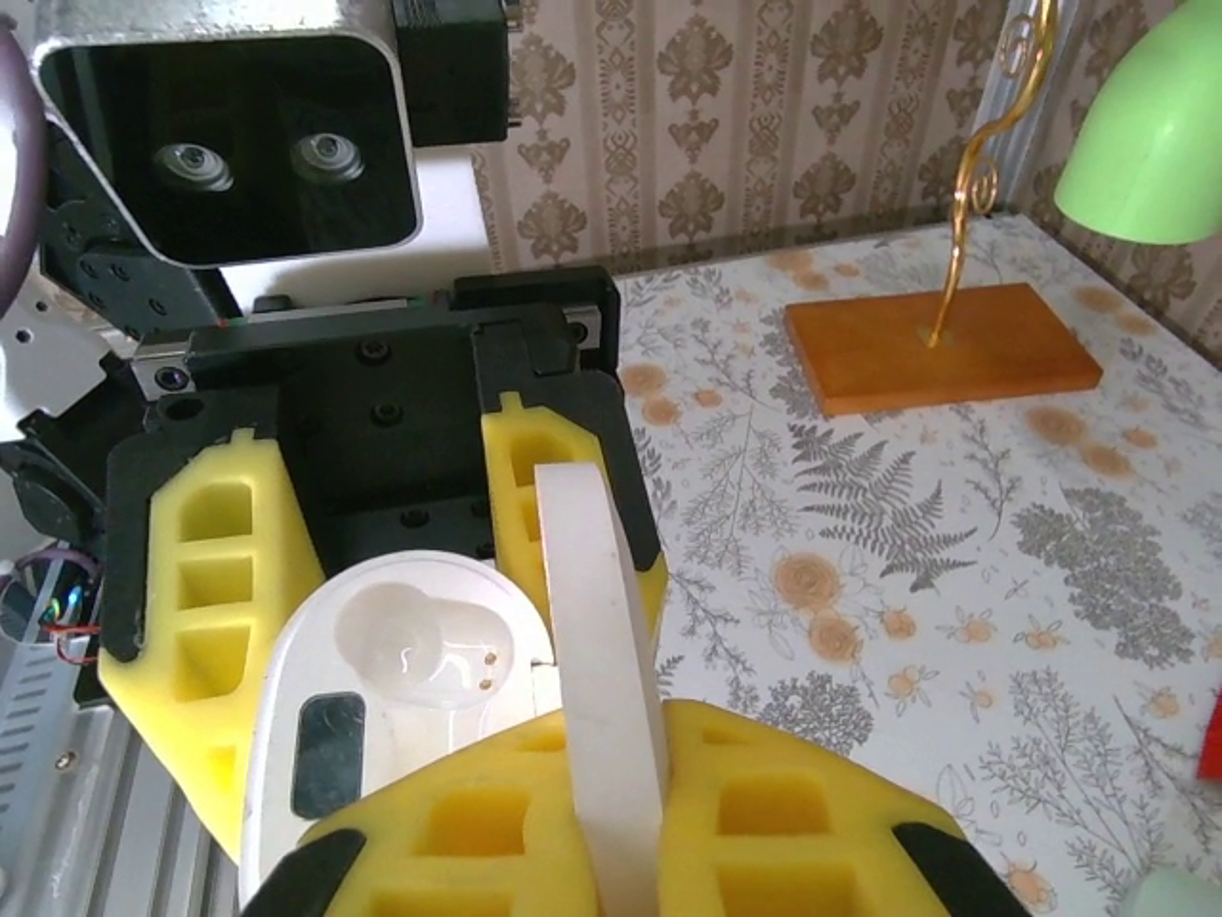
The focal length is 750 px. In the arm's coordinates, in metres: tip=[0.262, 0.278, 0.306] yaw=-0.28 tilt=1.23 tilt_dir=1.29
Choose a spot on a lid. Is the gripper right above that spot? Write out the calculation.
Lid: at (602, 652)
Spot straight below the gripper: (626, 742)
Offset right in the picture ≈ -0.002 m
Offset up in the picture ≈ -0.002 m
Picture right, in the arm's axes = (cos(yaw), sin(yaw)) = (cos(-0.28), sin(-0.28)) = (0.961, -0.276)
Picture up, in the arm's axes = (-sin(yaw), cos(yaw)) = (0.276, 0.961)
Move = offset right × picture right + offset up × picture up = -0.002 × (0.961, -0.276) + (-0.002) × (0.276, 0.961) = (-0.002, -0.001) m
Goal = tip + move = (0.262, 0.278) + (-0.002, -0.001) = (0.260, 0.277) m
Length of the move = √((-0.002)² + (-0.001)²) = 0.002 m
Lined up (within 0.02 m)? 0.002 < 0.02, so yes
